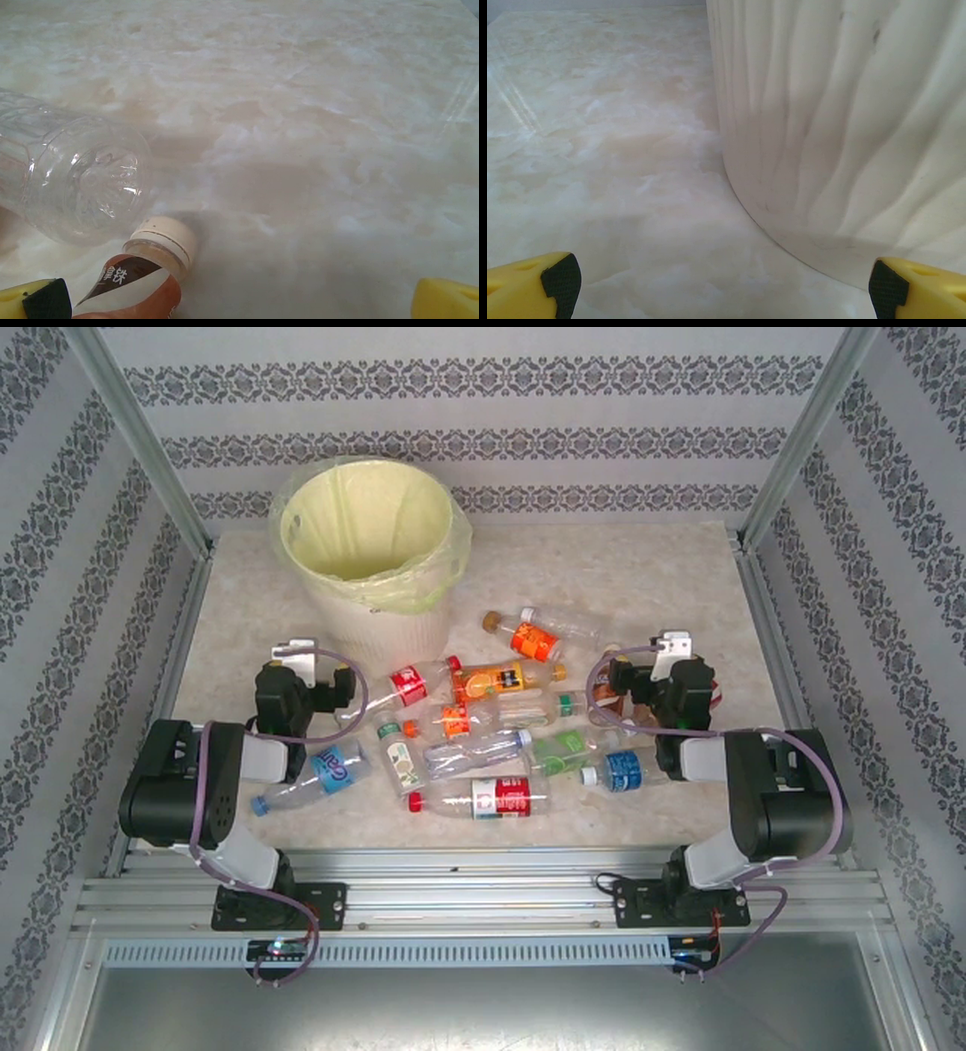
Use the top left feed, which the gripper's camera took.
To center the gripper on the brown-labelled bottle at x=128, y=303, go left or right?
Left

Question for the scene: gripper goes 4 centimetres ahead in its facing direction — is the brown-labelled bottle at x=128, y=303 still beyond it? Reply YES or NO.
NO

